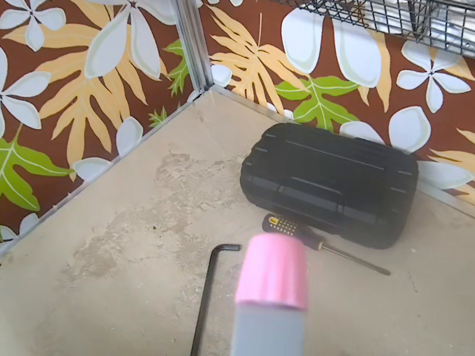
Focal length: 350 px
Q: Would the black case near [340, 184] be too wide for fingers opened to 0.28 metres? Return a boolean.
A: False
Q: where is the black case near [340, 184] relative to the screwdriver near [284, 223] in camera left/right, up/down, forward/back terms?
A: Right 0.076 metres; up 0.052 metres; back 0.031 metres.
